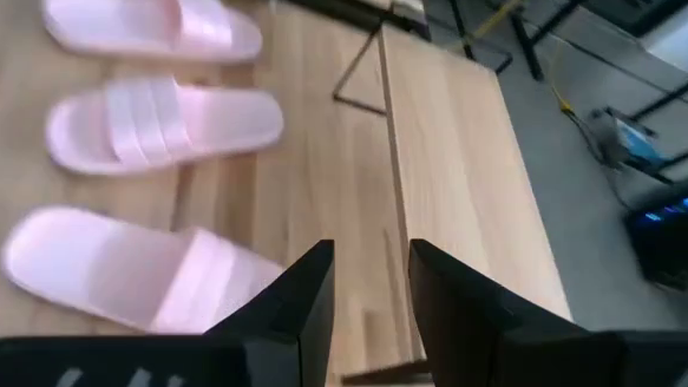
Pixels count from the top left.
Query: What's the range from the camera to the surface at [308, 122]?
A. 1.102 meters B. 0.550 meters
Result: B
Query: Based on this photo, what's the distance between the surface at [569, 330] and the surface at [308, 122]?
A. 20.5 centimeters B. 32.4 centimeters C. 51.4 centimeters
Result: C
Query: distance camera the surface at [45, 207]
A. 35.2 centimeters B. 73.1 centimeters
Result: A
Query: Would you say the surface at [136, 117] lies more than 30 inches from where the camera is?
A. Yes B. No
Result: B
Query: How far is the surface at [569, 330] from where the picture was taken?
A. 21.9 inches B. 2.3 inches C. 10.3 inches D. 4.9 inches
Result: B
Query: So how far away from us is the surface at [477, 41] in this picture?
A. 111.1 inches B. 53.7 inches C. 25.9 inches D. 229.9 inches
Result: A
